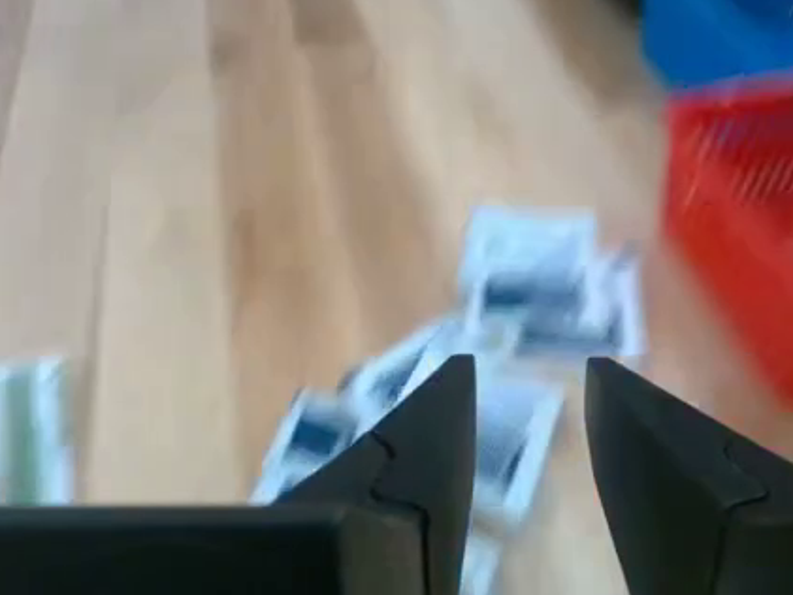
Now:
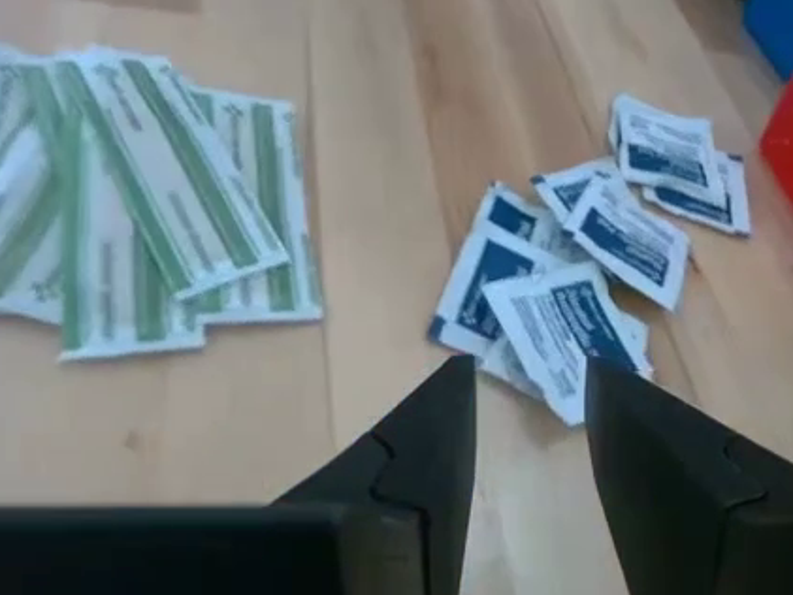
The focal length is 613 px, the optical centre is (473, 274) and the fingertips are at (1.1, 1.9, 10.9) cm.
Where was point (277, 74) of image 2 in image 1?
[54, 315]
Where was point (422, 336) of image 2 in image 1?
out of view
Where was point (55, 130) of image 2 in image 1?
out of view
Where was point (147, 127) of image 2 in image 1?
out of view
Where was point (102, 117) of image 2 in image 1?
out of view
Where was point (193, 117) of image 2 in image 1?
out of view
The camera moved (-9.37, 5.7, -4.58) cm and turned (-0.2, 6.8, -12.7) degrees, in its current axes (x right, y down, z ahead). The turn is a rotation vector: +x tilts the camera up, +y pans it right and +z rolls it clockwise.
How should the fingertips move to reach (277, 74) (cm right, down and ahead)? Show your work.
In image 1: (54, 315)
Lens distortion: small
Corrected for the turn = (54, 315) rotated by (0.2, -6.8, 12.7) degrees = (-61, 206)
Parallax in x = -61 - 277 = -338 px
Pixels from centre = -61 - 473 = -534 px
Depth = (focal length * move right - pixels from centre * move ahead) / parallax = (613 * (-9.37) - (-534) * (-4.58)) / (-338) = (-5743.81 - 2445.72) / (-338) = -8189.53 / (-338) = 24.2 cm
Right of the camera = (x - centre x) * depth / focal length = (277 - 473) * 24.2 / 613 = -7.7 cm
Down from the camera = (y - centre y) * depth / focal length = (74 - 274) * 24.2 / 613 = -7.9 cm
Offset = (right, down, depth) - fingertips = (-7.7, -7.9, 24.2) - (1.1, 1.9, 10.9) = (-8.8, -9.8, 13.3) cm
Between the fingers? no
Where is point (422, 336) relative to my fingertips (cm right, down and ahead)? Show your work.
In image 1: out of view, so can't triangulate
Depth by eye: about 19.4 cm
Right of the camera = (x - centre x) * depth / focal length = (422 - 473) * 19.4 / 613 = -1.6 cm
Down from the camera = (y - centre y) * depth / focal length = (336 - 274) * 19.4 / 613 = 2.0 cm
Offset = (right, down, depth) - fingertips = (-1.6, 2.0, 19.4) - (1.1, 1.9, 10.9) = (-2.7, 0.1, 8.5) cm
Between the fingers? no
